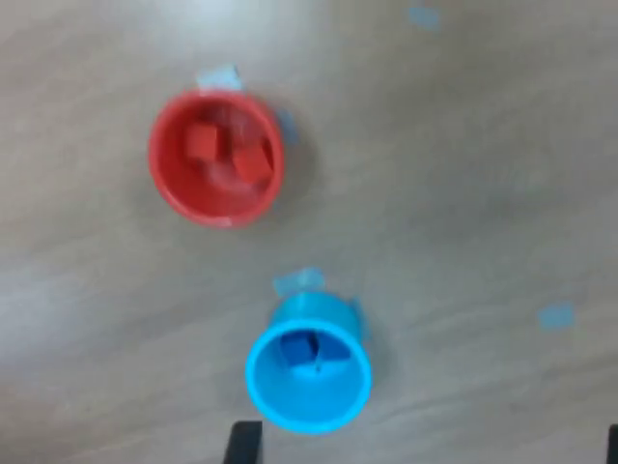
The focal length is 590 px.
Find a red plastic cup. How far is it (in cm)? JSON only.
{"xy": [203, 186], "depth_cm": 47.1}
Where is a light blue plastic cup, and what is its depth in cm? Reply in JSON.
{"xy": [307, 371], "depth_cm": 54.2}
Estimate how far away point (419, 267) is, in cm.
50.3
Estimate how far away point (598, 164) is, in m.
0.462
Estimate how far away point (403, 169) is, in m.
0.475
